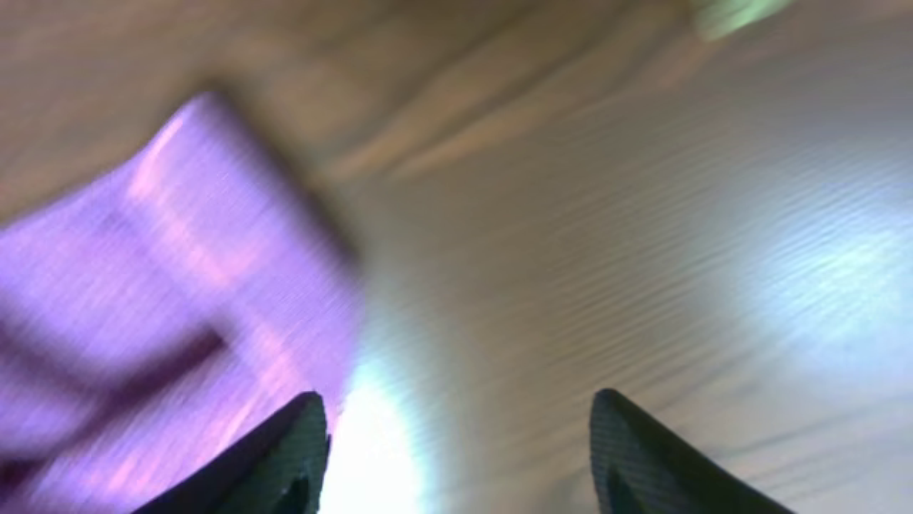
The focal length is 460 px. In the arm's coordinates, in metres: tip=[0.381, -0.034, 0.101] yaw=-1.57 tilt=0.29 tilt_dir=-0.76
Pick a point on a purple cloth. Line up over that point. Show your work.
Purple cloth: at (181, 301)
Where the gripper would land: (400, 280)
Error right in the image ≈ -0.089 m
Error up in the image ≈ -0.005 m
Image right, in the arm's axes = (cos(yaw), sin(yaw)) = (cos(-1.57), sin(-1.57)) = (0.001, -1.000)
Image up, in the arm's axes = (-sin(yaw), cos(yaw)) = (1.000, 0.001)
Move = error right * image right + error up * image up = -0.089 * (0.001, -1.000) + (-0.005) * (1.000, 0.001) = (-0.005, 0.089) m
New position = tip + move = (0.381, -0.034) + (-0.005, 0.089) = (0.376, 0.055) m
Distance to move = sqrt((-0.005)^2 + 0.089^2) = 0.089 m
Lined up to begin with (within 0.02 m)? 0.089 >= 0.02, so no
